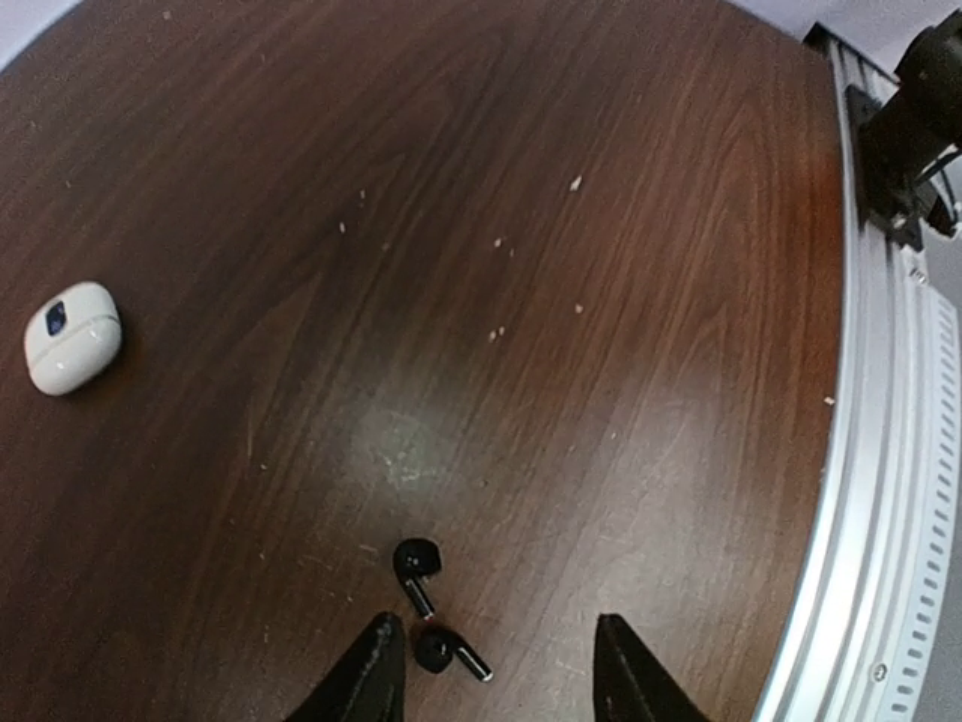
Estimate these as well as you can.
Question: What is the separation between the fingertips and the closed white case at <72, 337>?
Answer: 21.3 centimeters.

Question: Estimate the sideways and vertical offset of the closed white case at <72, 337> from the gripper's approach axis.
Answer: Left 18.7 centimeters; up 3.3 centimeters.

